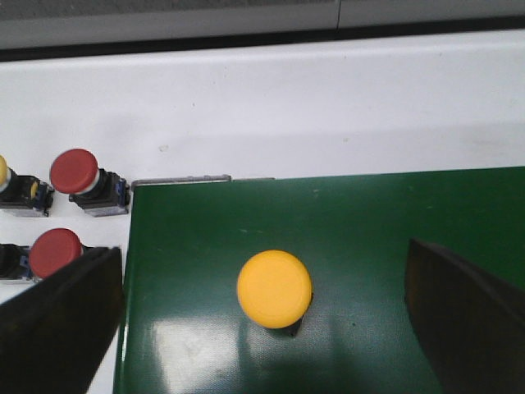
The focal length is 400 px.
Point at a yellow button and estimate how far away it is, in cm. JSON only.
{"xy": [274, 282], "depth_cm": 22.0}
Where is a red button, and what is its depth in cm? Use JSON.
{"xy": [57, 246], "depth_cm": 29.5}
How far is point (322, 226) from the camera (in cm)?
28.9
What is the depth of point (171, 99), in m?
0.425
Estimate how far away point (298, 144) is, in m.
0.392
